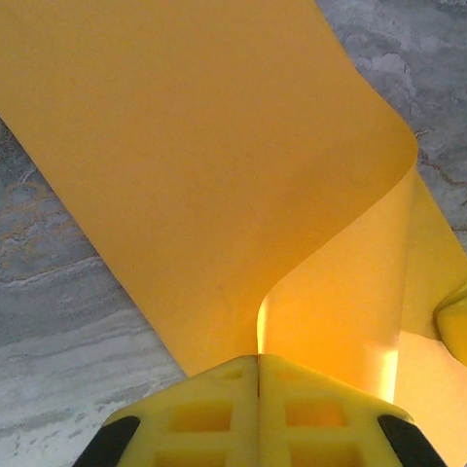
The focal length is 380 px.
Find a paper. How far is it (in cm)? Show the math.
Pixel: (212, 140)
Edge pixels: (95, 247), (350, 64)
Size in the image = √((350 - 95)² + (247 - 64)²) = 314 px
True size ≈ 9.7 cm
Distance = focal length · true size / size in the image = 380 · 9.7 / 314 = 11.7 cm
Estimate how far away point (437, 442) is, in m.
0.125
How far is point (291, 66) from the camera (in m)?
0.118
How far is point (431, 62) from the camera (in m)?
0.134
